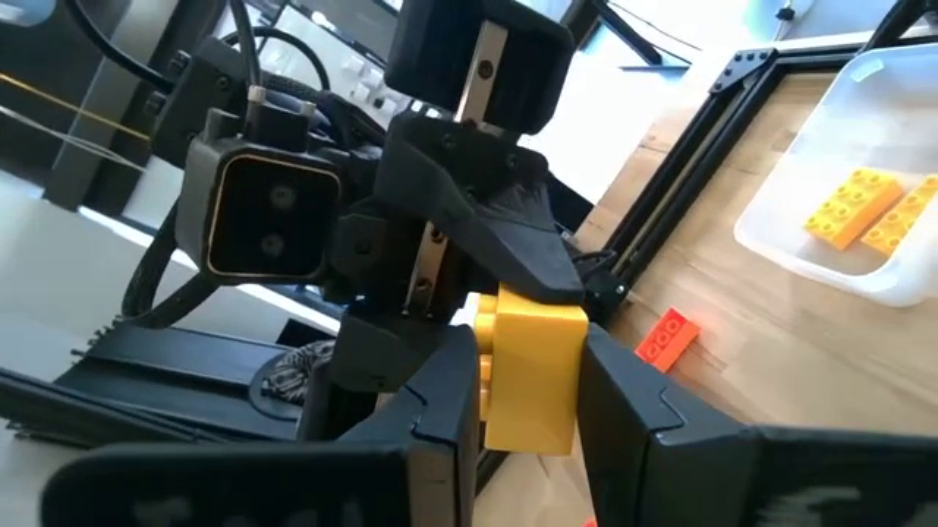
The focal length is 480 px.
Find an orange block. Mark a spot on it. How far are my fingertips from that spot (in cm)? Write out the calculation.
Where the fingertips would meet: at (525, 345), depth ≈ 10.9 cm
Orange block: at (671, 335), depth ≈ 48.1 cm
Ahead = object depth − fingertip depth = 48.1 − 10.9 = 37.2 cm
Right of the fingertips ≈ 18.5 cm
Down from the fingertips ≈ 5.4 cm
Distance = √(ahead² + right² + down²) = √(37.2² + 18.5² + 5.4²) = 41.9 cm
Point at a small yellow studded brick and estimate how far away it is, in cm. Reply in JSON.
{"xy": [865, 196], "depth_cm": 37.9}
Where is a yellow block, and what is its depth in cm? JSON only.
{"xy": [529, 331], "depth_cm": 9.8}
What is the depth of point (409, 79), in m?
0.165
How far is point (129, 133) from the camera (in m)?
2.878
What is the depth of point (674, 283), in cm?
53.6
